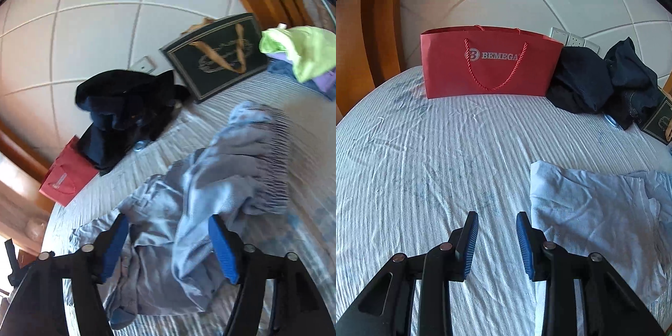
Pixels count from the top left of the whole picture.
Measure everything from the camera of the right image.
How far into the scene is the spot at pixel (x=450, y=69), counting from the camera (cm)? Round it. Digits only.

24

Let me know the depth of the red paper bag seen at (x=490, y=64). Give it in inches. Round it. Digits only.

10

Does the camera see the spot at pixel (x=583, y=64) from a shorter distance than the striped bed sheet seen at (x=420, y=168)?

No

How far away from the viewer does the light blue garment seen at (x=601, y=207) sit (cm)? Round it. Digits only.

17

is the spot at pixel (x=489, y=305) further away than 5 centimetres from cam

Yes

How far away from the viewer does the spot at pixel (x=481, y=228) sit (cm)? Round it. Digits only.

17

